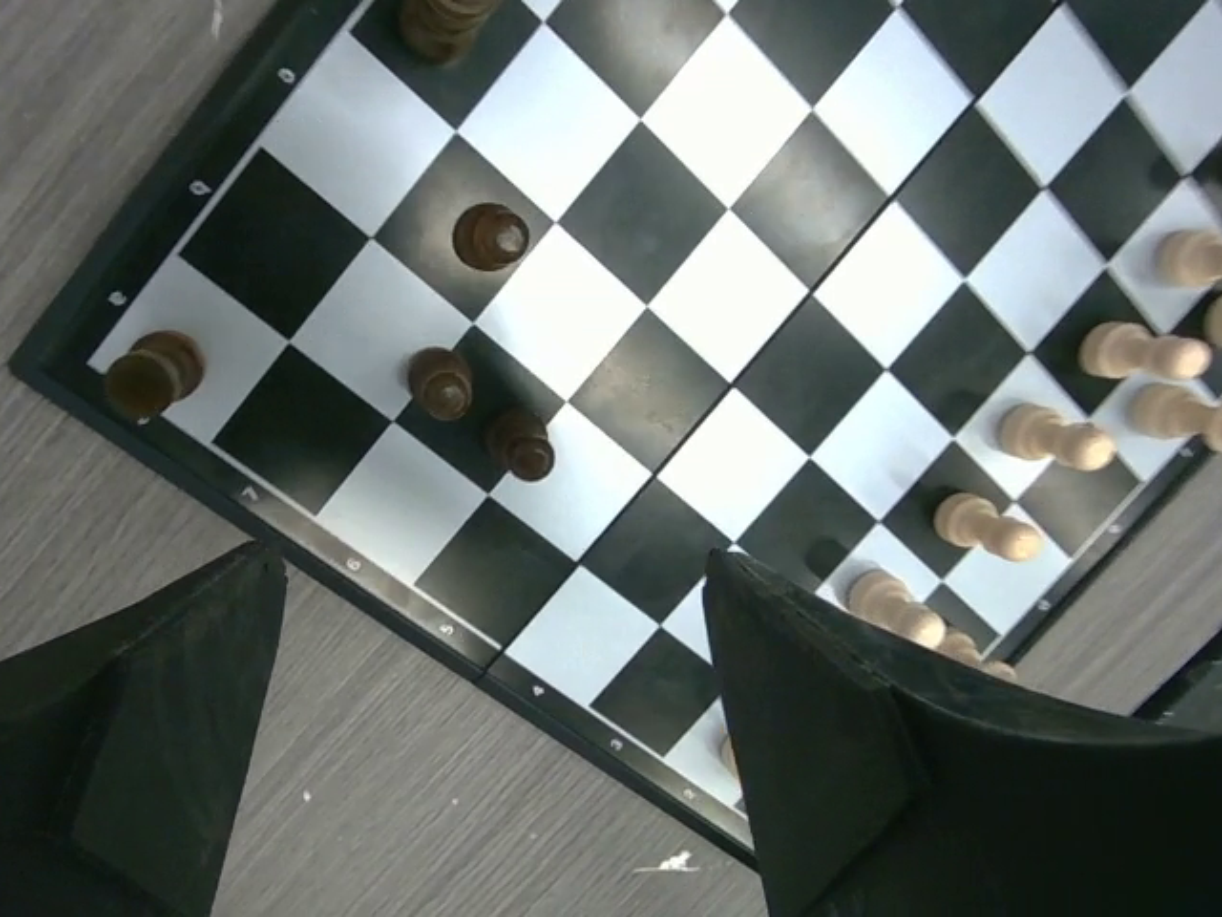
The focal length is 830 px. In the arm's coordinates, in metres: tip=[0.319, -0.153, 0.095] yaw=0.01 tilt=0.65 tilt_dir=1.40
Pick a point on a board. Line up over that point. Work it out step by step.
Board: at (846, 191)
Spot straight below the gripper: (455, 470)
Error right in the image: about 0.101 m
Error up in the image: about 0.071 m
Image right, in the arm's axes = (cos(yaw), sin(yaw)) = (cos(0.01), sin(0.01)) = (1.000, 0.010)
Image up, in the arm's axes = (-sin(yaw), cos(yaw)) = (-0.010, 1.000)
Move = error right * image right + error up * image up = 0.101 * (1.000, 0.010) + 0.071 * (-0.010, 1.000) = (0.100, 0.072) m
New position = tip + move = (0.319, -0.153) + (0.100, 0.072) = (0.419, -0.081) m
Length of the move = sqrt(0.100^2 + 0.072^2) = 0.123 m
Lined up before the move (within 0.02 m)? 0.123 >= 0.02, so no
